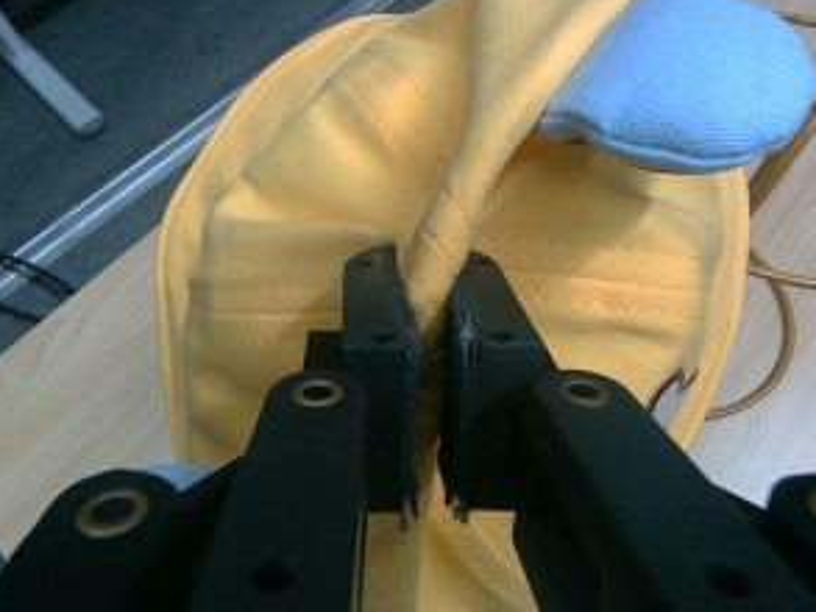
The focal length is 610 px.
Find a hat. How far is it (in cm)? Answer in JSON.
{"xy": [516, 123], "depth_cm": 10.2}
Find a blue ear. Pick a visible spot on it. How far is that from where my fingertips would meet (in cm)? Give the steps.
Where the fingertips would meet: pixel (410, 318), depth ≈ 11.4 cm
Blue ear: pixel (689, 93), depth ≈ 9.3 cm
Forward = object depth - fingertip depth = 9.3 - 11.4 = -2.1 cm
Right of the fingertips ≈ 4.1 cm
Down from the fingertips ≈ -3.6 cm
Distance = √(forward² + right² + down²) = √((-2.1)² + 4.1² + (-3.6)²) = 5.8 cm
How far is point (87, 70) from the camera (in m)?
1.517
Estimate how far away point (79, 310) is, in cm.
46.4
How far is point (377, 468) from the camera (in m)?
0.083
